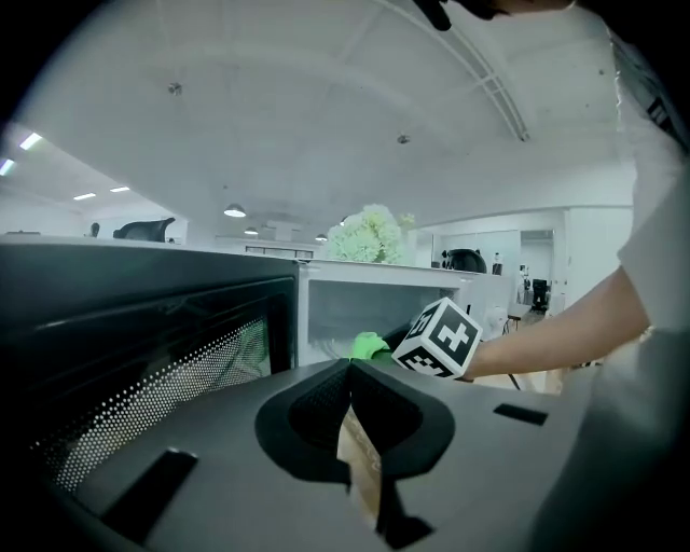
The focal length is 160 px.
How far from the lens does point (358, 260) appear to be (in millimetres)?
277

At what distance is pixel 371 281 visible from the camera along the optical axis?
0.817 feet

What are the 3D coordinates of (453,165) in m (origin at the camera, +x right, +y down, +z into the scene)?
(2.077, -2.168, 2.461)

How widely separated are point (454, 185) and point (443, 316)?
359.6 centimetres

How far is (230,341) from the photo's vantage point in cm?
10.8

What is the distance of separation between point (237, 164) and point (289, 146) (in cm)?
121.6

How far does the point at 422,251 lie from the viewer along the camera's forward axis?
4686 millimetres

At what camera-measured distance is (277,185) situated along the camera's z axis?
3.569 meters

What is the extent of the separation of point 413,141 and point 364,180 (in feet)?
4.643

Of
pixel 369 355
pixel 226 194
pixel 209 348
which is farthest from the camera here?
pixel 226 194

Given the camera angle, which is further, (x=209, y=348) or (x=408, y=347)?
(x=408, y=347)

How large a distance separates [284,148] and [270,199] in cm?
186.9

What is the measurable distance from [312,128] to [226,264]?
10.827ft

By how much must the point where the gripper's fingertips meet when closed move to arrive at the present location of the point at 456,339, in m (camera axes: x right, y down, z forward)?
(0.109, 0.013, 0.037)

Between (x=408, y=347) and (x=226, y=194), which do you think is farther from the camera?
(x=226, y=194)

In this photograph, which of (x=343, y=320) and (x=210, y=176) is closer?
(x=343, y=320)

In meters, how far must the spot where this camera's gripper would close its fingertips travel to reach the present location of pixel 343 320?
0.424

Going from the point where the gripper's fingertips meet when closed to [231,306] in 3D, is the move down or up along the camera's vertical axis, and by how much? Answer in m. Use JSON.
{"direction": "up", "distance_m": 0.032}

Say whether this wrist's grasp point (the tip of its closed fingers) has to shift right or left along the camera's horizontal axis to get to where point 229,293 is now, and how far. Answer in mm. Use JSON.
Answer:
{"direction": "left", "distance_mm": 85}

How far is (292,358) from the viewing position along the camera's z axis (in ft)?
0.712

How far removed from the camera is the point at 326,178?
3.455 m

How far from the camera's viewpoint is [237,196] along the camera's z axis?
3631mm

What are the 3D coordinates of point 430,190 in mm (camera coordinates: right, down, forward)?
(1773, -1825, 2970)

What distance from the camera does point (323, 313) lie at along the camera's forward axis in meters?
0.508

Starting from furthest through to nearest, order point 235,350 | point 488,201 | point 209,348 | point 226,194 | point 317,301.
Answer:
point 226,194, point 488,201, point 317,301, point 235,350, point 209,348

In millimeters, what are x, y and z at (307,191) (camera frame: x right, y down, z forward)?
(-1007, -2227, 3893)

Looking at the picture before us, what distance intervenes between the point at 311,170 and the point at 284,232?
9.061 feet
